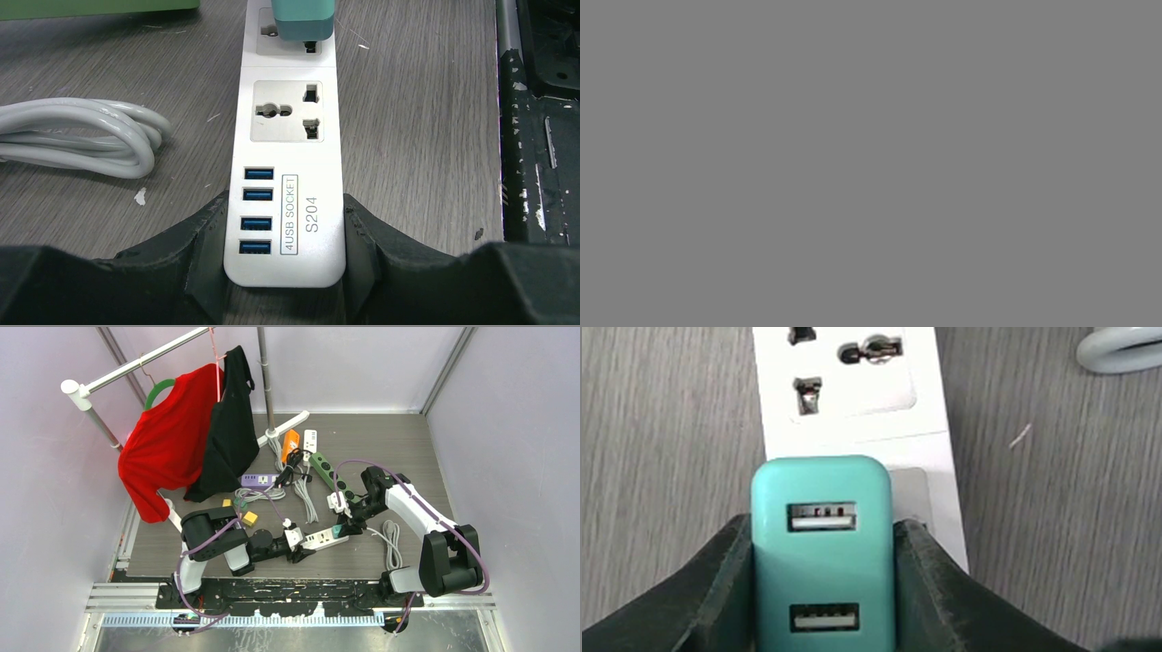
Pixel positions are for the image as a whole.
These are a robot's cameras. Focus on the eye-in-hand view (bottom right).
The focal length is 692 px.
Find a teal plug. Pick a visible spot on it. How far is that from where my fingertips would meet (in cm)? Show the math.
Where the fingertips would meet: at (822, 534), depth ≈ 14.9 cm
Teal plug: at (820, 566), depth ≈ 12.2 cm
Forward = object depth - fingertip depth = 12.2 - 14.9 = -2.7 cm
Right of the fingertips ≈ 0.0 cm
Down from the fingertips ≈ 0.3 cm
Straight-line distance = sqrt(forward^2 + right^2 + down^2) = sqrt((-2.7)^2 + 0.0^2 + 0.3^2) = 2.7 cm
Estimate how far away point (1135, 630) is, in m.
0.220
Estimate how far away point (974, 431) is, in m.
0.222
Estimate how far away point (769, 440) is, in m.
0.184
